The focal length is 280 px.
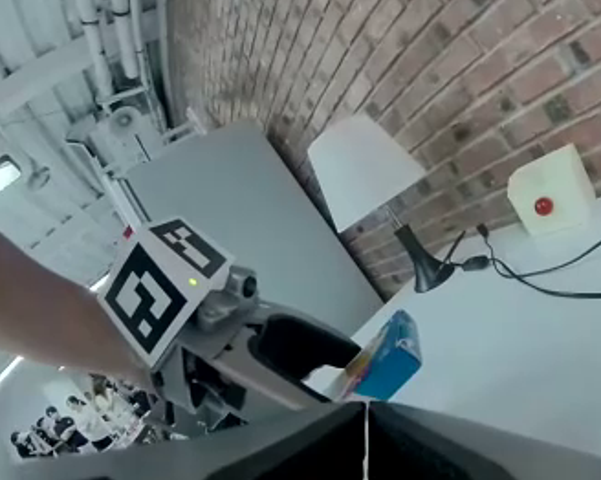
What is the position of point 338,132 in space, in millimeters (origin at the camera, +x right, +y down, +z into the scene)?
(61, -192, 482)

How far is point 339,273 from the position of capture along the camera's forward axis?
98.9 cm

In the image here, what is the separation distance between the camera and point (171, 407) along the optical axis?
20.3 centimetres

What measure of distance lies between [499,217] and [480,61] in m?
0.324

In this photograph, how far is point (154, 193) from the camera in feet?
2.894

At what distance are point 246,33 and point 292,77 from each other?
287 mm

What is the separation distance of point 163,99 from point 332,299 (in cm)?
223.9

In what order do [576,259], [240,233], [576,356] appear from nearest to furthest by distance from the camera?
[576,356] → [576,259] → [240,233]

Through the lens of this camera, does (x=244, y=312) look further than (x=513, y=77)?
No

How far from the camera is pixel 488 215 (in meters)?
0.528

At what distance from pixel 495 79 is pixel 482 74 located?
2.6 cm

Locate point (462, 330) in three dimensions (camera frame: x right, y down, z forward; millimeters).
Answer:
(209, 118, 307)

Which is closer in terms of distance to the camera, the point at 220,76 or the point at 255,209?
the point at 255,209

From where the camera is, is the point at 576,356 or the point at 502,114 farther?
the point at 502,114

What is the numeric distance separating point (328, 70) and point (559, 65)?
559 millimetres

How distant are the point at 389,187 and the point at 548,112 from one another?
31.0 cm

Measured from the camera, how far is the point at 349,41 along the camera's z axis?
0.598 meters

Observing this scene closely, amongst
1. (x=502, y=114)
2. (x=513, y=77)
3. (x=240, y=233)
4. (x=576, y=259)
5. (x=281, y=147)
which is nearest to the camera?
(x=576, y=259)

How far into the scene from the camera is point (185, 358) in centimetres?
16.8

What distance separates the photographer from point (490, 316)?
288 mm

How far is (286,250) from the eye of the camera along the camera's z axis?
0.957 m

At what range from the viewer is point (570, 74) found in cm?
26.7

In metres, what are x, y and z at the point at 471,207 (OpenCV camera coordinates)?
(0.388, -0.083, 0.558)
